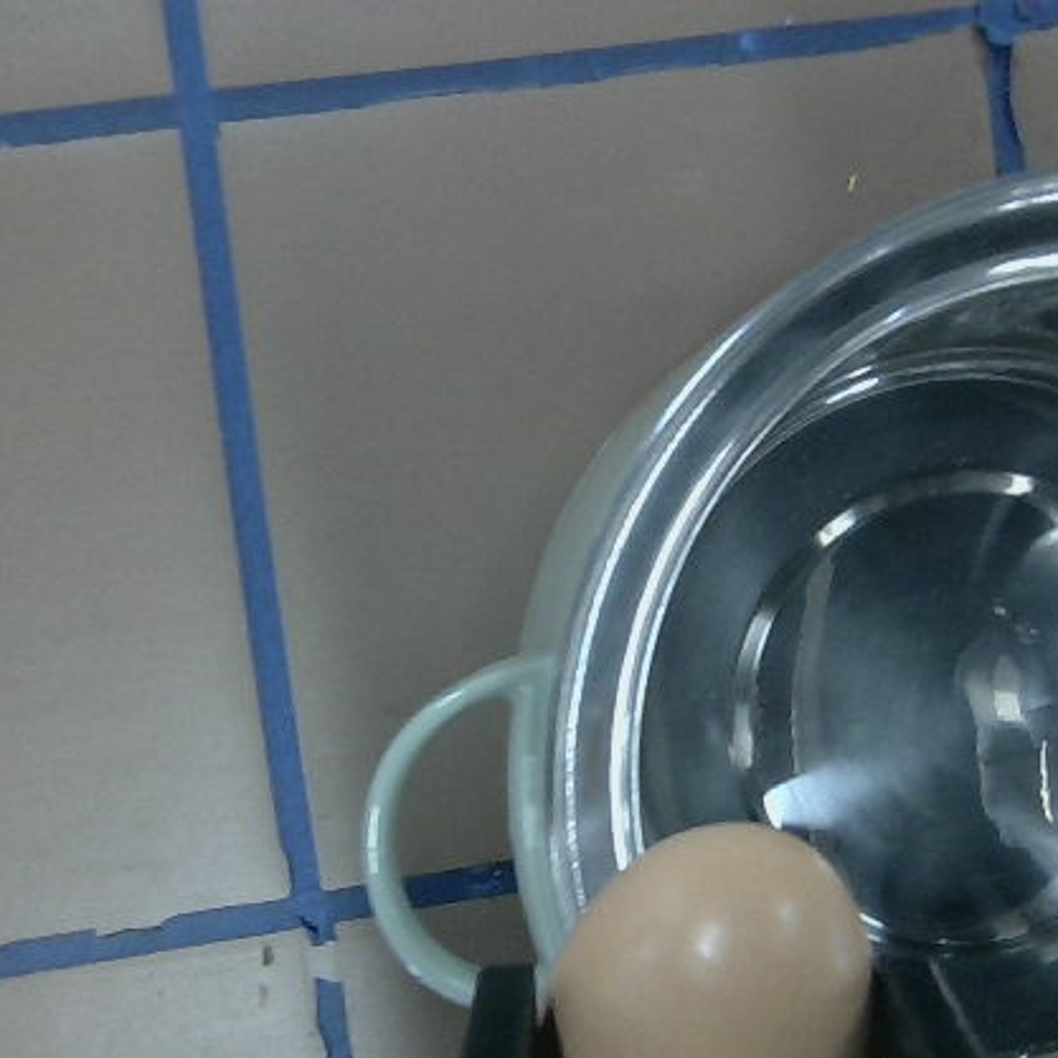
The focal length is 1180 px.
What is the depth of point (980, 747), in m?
0.326
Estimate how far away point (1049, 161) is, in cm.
36.6
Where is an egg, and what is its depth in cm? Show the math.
Position in the image: (709, 995)
Edge pixels: (554, 1021), (866, 1021)
Size in the image = 866 - 554 = 312 px
Physical size ≈ 3.9 cm
Distance from the camera = focal length · physical size / size in the image = 1180 · 3.9 / 312 = 14.8 cm
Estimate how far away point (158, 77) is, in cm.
34.2
